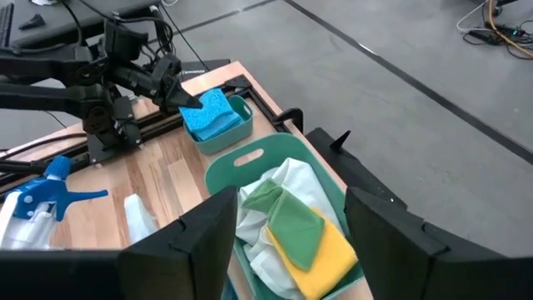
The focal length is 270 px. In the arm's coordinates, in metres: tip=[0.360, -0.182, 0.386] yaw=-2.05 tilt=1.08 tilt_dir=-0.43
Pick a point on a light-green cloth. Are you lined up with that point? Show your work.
Light-green cloth: at (295, 223)
Where the gripper would land, going straight down: below the image
Error right in the image ≈ 0.005 m
Error up in the image ≈ 0.129 m
Image right, in the arm's axes = (cos(yaw), sin(yaw)) = (cos(-2.05), sin(-2.05)) = (-0.461, -0.887)
Image up, in the arm's axes = (-sin(yaw), cos(yaw)) = (0.887, -0.461)
Move = error right × image right + error up × image up = 0.005 × (-0.461, -0.887) + 0.129 × (0.887, -0.461) = (0.112, -0.064) m
New position = tip + move = (0.360, -0.182) + (0.112, -0.064) = (0.472, -0.246) m
Distance to move = √(0.112² + (-0.064)²) = 0.129 m
Lined up (within 0.02 m)? 0.129 ≥ 0.02, so no
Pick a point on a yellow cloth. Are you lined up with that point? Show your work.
Yellow cloth: at (336, 258)
Where the gripper would land, going straight down: below the image
Error right in the image ≈ 0.061 m
Error up in the image ≈ 0.082 m
Image right, in the arm's axes = (cos(yaw), sin(yaw)) = (cos(-2.05), sin(-2.05)) = (-0.461, -0.887)
Image up, in the arm's axes = (-sin(yaw), cos(yaw)) = (0.887, -0.461)
Move = error right × image right + error up × image up = 0.061 × (-0.461, -0.887) + 0.082 × (0.887, -0.461) = (0.045, -0.092) m
New position = tip + move = (0.360, -0.182) + (0.045, -0.092) = (0.405, -0.274) m
Distance to move = √(0.045² + (-0.092)²) = 0.102 m
Lined up (within 0.02 m)? 0.102 ≥ 0.02, so no
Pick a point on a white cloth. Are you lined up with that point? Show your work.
White cloth: at (295, 176)
Where the gripper would land, going straight down: below the image
Error right in the image ≈ 0.011 m
Error up in the image ≈ 0.211 m
Image right, in the arm's axes = (cos(yaw), sin(yaw)) = (cos(-2.05), sin(-2.05)) = (-0.461, -0.887)
Image up, in the arm's axes = (-sin(yaw), cos(yaw)) = (0.887, -0.461)
Move = error right × image right + error up × image up = 0.011 × (-0.461, -0.887) + 0.211 × (0.887, -0.461) = (0.182, -0.107) m
New position = tip + move = (0.360, -0.182) + (0.182, -0.107) = (0.542, -0.289) m
Distance to move = √(0.182² + (-0.107)²) = 0.211 m
Lined up (within 0.02 m)? 0.211 ≥ 0.02, so no
